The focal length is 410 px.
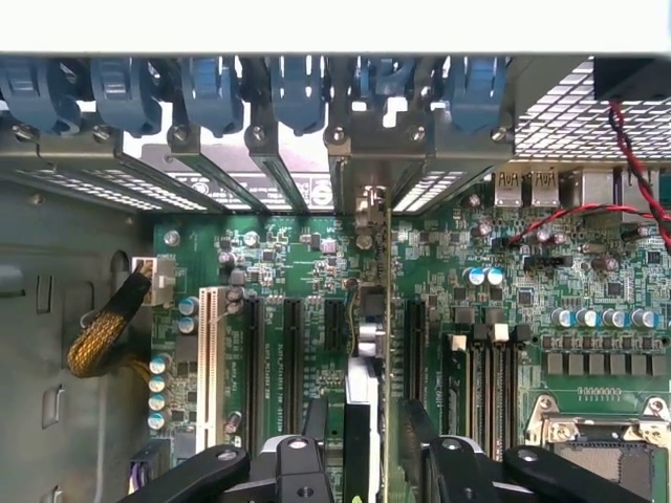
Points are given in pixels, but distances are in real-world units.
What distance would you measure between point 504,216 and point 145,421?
0.218 metres

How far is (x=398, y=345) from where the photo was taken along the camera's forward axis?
0.688ft

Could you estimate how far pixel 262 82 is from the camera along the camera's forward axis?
10.1 cm

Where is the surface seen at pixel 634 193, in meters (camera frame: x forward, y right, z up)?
(0.183, 0.135, 0.028)

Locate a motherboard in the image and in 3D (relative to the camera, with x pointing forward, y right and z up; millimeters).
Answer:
(587, 304), at (211, 130, -25)

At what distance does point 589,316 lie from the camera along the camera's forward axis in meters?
0.203

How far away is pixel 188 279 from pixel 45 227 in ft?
0.247

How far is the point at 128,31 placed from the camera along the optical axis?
0.210ft

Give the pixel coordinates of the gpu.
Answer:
(360,419)

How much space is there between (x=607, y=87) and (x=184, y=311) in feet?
0.628

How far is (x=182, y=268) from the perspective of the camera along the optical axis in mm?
215

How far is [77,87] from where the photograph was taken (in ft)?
0.331

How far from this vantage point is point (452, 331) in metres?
0.211

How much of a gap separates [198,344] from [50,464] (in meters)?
0.071

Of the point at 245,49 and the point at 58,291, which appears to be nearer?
the point at 245,49

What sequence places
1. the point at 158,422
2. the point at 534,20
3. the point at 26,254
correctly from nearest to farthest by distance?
the point at 534,20
the point at 26,254
the point at 158,422

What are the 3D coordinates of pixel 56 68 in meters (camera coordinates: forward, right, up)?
(0.094, -0.064, 0.043)

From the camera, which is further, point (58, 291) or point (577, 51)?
point (58, 291)

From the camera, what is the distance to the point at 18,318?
0.449 feet
